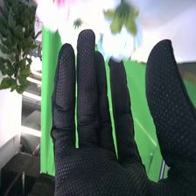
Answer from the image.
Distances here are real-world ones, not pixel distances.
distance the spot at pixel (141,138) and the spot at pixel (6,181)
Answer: 9.8 ft
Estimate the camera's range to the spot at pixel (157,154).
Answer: 4.3 ft
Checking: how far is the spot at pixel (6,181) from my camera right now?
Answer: 7.5 ft
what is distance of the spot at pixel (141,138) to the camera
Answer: 4.4 ft
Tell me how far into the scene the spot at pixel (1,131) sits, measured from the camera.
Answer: 7.8 ft
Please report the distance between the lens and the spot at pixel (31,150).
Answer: 9.4 ft
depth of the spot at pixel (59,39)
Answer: 3.9 ft
